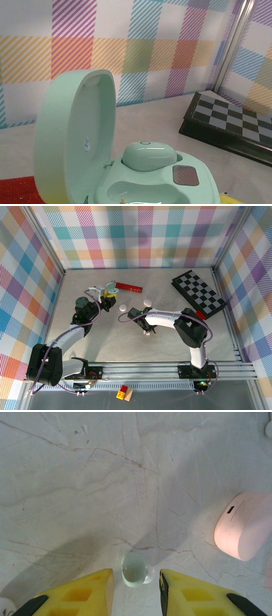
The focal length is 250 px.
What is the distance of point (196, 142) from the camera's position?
0.559m

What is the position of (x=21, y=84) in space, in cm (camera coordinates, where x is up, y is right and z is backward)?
(3.2, -21.6, -48.8)

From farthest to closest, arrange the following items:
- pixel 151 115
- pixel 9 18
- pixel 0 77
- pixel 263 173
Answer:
1. pixel 151 115
2. pixel 263 173
3. pixel 0 77
4. pixel 9 18

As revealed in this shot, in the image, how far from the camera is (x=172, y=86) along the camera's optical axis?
2.547 feet

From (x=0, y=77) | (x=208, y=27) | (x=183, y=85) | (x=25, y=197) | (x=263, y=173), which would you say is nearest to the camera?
(x=25, y=197)

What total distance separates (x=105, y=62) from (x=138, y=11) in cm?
13.7

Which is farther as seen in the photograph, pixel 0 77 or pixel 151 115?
pixel 151 115

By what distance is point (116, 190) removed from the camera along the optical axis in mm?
76

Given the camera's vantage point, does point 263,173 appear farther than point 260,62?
No

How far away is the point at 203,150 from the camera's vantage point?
53.5cm

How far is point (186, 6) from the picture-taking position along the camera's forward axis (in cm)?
65.6

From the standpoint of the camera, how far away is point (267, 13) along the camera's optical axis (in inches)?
29.67

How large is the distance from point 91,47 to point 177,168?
19.27 inches

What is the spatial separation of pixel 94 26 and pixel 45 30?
0.100 meters

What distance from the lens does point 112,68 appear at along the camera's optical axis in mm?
601

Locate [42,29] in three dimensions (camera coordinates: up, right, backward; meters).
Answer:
(0.130, -0.167, -0.466)

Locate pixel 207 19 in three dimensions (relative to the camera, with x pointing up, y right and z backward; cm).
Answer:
(24.2, 21.1, -73.0)

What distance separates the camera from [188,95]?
80.1 cm

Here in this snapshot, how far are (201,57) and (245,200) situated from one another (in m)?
0.495

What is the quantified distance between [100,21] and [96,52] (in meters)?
0.064

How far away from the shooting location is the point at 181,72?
77.0cm

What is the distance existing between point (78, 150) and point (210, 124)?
0.519m

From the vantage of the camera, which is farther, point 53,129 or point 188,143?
point 188,143
